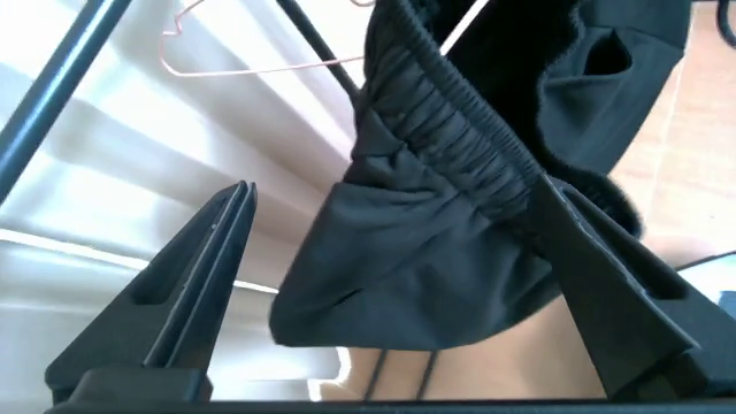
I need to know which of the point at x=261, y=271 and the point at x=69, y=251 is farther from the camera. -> the point at x=261, y=271
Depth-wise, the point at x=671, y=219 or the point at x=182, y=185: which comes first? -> the point at x=182, y=185
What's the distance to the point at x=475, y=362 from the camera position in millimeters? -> approx. 1191 millimetres
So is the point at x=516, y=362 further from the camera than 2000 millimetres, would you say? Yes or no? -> no
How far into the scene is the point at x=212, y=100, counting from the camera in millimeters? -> approx. 709 millimetres
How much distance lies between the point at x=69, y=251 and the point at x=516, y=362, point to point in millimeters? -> approx. 1161 millimetres
